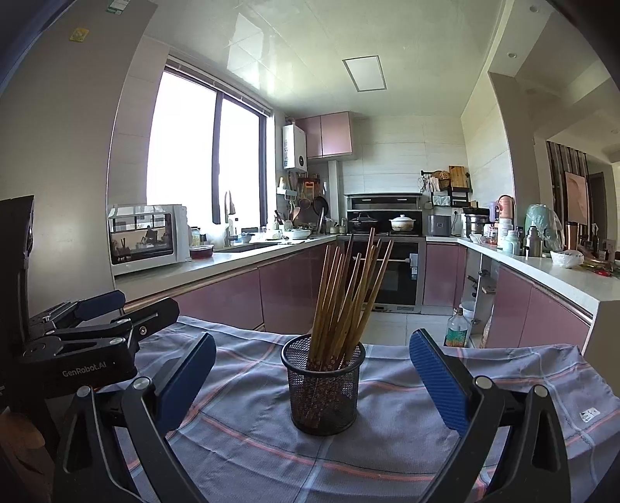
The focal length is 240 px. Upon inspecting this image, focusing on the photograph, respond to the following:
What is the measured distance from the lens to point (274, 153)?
7.339ft

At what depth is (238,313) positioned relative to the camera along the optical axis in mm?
1008

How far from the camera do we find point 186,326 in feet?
1.581

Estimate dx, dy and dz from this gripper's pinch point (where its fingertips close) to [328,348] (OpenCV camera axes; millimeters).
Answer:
(19, 58, 137)

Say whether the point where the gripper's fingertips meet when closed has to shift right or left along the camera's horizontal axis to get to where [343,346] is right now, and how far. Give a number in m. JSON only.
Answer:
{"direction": "right", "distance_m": 0.035}

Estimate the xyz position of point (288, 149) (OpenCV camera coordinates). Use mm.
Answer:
(-250, -1280, 2340)

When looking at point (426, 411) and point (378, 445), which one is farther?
point (426, 411)

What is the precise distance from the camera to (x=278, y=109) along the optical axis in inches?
86.28

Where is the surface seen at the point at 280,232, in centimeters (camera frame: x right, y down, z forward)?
(-27.7, -31.9, 211.2)

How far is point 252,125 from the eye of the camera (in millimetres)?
2065

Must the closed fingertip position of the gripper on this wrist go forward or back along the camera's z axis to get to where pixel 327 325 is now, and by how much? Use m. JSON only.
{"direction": "forward", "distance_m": 0.145}

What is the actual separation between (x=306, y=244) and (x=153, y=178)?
1135 millimetres

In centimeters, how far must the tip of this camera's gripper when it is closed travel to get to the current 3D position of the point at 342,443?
17.1

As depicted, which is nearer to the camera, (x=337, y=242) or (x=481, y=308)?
(x=481, y=308)

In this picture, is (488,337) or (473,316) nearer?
(488,337)

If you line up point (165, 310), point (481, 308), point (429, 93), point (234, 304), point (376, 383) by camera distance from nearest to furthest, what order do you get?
point (165, 310), point (376, 383), point (234, 304), point (481, 308), point (429, 93)

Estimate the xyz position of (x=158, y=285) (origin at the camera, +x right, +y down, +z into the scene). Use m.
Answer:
(-0.473, 0.054, 0.626)

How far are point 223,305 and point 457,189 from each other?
261.5 cm

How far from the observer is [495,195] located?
4.887ft

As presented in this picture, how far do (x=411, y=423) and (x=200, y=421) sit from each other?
0.254 metres

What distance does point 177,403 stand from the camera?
6.5cm

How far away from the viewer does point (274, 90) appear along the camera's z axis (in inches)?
71.65

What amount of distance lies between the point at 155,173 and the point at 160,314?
148.3 cm

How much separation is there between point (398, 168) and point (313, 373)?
9.198 ft

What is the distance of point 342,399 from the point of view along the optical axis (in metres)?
0.216

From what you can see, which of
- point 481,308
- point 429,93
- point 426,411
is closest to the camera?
point 426,411

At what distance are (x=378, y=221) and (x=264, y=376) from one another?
7.732 feet
